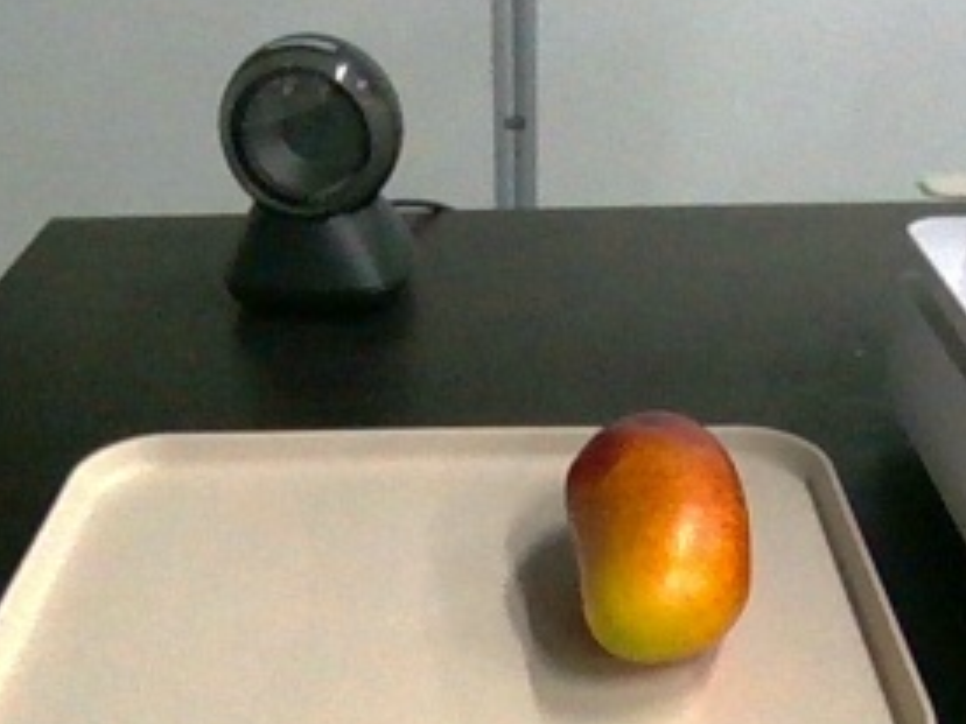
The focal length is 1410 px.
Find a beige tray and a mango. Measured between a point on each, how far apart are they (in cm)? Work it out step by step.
Beige tray: pixel (246, 613), depth ~ 49.0 cm
Mango: pixel (652, 491), depth ~ 45.0 cm
Offset in the image plane ~ 14.3 cm
Depth offset = 49.0 - 45.0 = 4.0 cm
Distance = sqrt(offset in the image plane**2 + depth offset**2) = sqrt(14.3**2 + 4.0**2) = 14.8 cm
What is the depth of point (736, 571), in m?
0.445
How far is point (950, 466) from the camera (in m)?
0.502
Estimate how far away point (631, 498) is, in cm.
45.0
